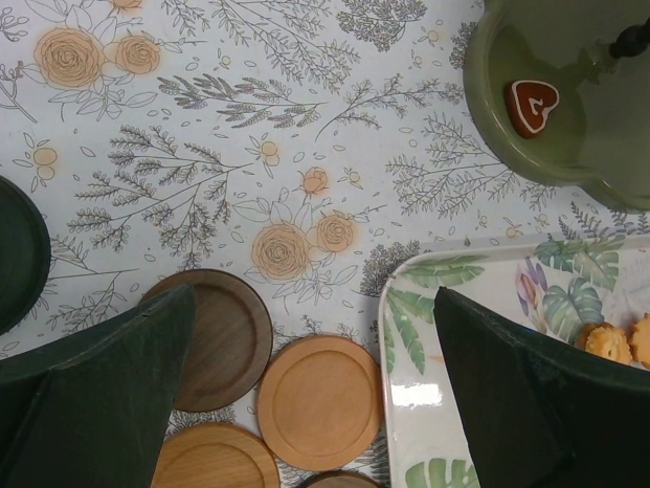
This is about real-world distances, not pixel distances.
The distance separating the spot at pixel [471, 375] and the spot at pixel [197, 45] is roughly 10.6 in.
Of the spot at pixel [349, 101] and the spot at pixel [541, 394], the camera is farther from the spot at pixel [349, 101].
Going straight from the spot at pixel [349, 101] to the spot at pixel [531, 75] covers 6.4 in.
Along the camera's viewing axis, the spot at pixel [404, 118] is 12.3 in out.
